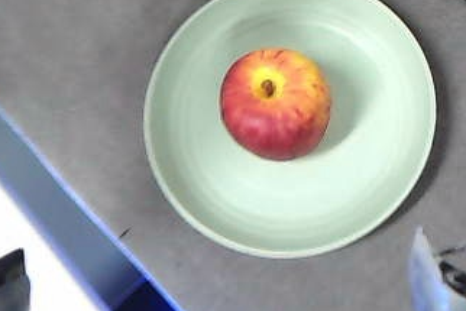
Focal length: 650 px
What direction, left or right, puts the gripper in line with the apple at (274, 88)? right
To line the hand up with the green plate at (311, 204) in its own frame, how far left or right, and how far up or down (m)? right: 0.059, then down: 0.127
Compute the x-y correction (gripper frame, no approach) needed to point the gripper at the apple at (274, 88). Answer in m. right: 0.031, then down: 0.043
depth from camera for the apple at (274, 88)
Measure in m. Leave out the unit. 0.402
